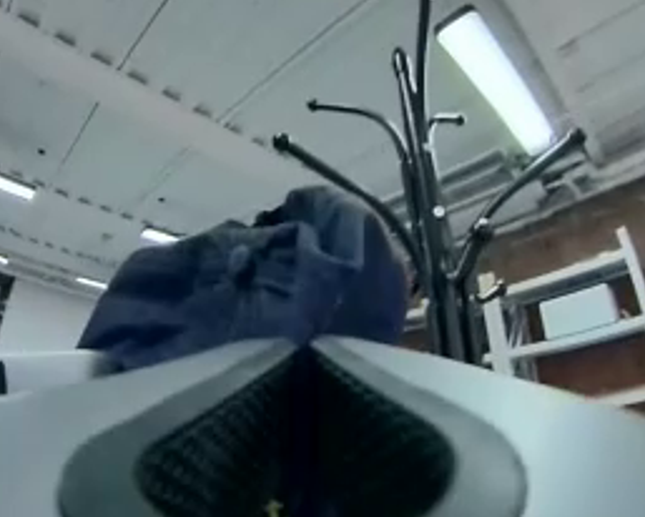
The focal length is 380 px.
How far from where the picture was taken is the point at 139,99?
1.982 m

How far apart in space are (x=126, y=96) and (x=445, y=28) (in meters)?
1.786

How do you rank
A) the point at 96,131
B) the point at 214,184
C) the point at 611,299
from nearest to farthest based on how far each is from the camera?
the point at 611,299 < the point at 96,131 < the point at 214,184

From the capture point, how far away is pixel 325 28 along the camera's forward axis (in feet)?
5.512

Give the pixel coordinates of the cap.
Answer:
(242, 269)

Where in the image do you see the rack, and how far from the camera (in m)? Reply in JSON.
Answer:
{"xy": [425, 171], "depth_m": 0.457}

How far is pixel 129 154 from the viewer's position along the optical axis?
2720 millimetres

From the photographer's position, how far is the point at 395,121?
241.5cm

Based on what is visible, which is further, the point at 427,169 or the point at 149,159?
the point at 149,159

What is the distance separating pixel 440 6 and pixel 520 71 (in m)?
0.762

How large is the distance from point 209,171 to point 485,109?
2.173m

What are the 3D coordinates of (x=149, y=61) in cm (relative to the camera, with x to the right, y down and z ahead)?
(-100.3, -108.0, 183.6)

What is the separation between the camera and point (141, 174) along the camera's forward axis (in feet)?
9.878

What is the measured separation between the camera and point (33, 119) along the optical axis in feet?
7.385

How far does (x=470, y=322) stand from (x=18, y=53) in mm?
2366

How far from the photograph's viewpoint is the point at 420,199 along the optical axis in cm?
45.3

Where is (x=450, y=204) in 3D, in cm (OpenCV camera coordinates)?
(105.3, -41.2, 303.5)

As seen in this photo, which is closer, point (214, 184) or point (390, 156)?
point (390, 156)

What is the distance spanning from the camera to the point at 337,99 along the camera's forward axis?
86.22 inches
